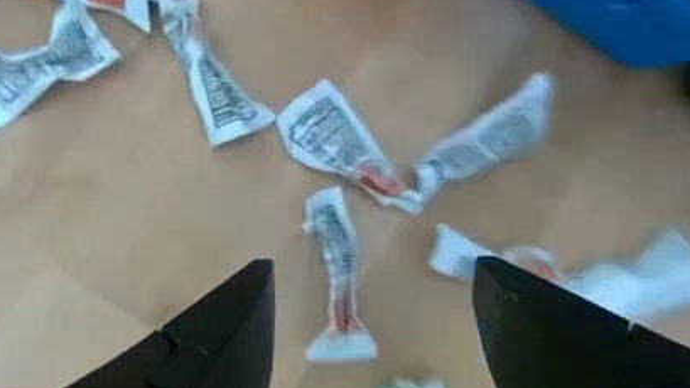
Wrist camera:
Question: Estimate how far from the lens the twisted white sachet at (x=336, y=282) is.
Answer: 19.3 cm

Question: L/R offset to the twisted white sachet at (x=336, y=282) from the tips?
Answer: 0.4 cm to the left

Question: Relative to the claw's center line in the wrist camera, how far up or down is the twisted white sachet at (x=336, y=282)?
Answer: 4.4 cm down

